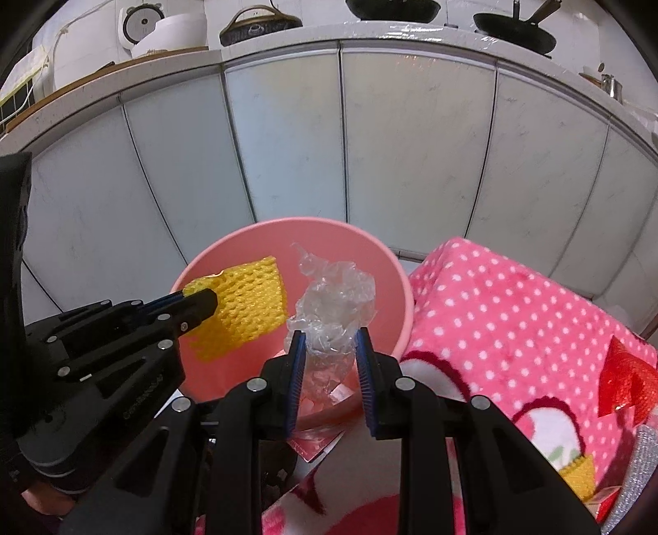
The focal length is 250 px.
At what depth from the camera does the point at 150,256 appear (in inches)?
20.88

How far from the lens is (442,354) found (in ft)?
0.515

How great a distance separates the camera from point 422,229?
2.500 ft

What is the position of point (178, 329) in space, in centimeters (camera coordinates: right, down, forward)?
(-7.9, 3.1, 11.3)

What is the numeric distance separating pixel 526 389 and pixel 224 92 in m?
0.936

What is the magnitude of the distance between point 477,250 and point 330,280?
0.170 metres

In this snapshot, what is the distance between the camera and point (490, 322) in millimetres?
172

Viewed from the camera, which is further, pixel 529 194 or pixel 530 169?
pixel 529 194

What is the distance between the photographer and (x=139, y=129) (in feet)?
1.284

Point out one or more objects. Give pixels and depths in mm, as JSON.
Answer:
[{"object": "plastic wrap", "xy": [333, 305], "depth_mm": 127}, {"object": "cloth", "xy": [514, 313], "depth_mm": 172}]

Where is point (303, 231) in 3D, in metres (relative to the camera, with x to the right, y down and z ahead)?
(-0.030, -0.044, 0.285)

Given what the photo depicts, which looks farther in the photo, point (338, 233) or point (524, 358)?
point (338, 233)

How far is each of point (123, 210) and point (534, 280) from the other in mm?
723

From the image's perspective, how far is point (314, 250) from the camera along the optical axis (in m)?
0.294

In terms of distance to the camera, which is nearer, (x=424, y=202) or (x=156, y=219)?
(x=156, y=219)

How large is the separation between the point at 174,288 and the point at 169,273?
1.619ft

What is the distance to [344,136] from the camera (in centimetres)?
63.4

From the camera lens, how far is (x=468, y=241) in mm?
227
